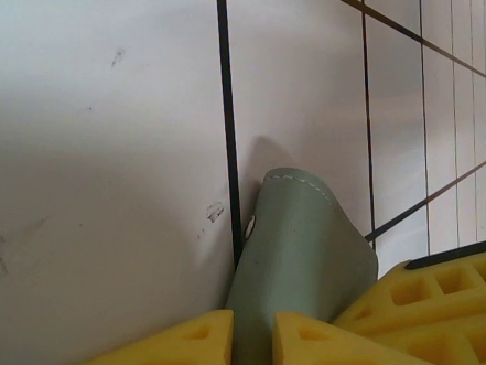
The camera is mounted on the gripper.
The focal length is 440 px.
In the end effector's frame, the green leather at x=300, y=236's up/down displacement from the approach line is 0.4 inches up.
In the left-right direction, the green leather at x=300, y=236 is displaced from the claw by 0.4 inches to the right.
